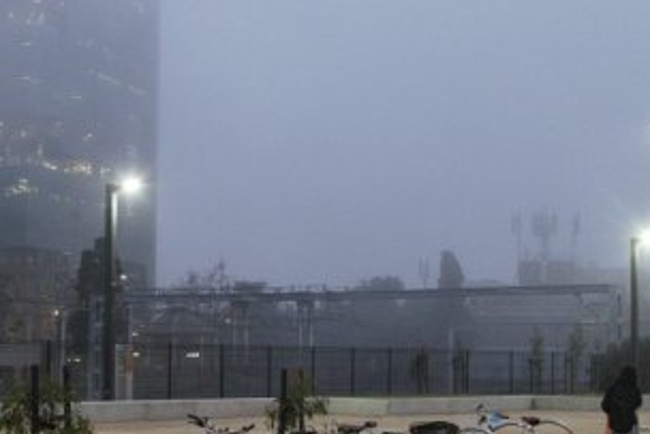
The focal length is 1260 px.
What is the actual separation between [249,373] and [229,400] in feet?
40.9

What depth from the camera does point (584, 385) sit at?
222 ft

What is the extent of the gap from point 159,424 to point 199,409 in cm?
411

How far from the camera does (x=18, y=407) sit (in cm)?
1174

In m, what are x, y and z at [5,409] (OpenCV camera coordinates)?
(-2.96, 1.79, 11.69)

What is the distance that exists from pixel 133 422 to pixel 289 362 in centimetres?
2119

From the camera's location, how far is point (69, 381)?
1204 cm

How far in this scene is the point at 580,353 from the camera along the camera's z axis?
68.1m

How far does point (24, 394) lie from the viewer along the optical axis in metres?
11.8

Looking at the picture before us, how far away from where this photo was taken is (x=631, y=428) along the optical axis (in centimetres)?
1451

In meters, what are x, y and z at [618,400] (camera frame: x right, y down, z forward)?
(3.45, 2.16, 14.72)

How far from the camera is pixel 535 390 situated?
51925 mm

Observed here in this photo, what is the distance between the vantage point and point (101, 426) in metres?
28.6

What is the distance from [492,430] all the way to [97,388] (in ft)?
141

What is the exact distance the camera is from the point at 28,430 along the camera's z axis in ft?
38.7

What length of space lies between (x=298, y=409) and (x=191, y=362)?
32.1m

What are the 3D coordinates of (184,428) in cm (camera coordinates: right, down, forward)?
(-310, 469, 2785)

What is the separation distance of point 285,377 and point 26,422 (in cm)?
352
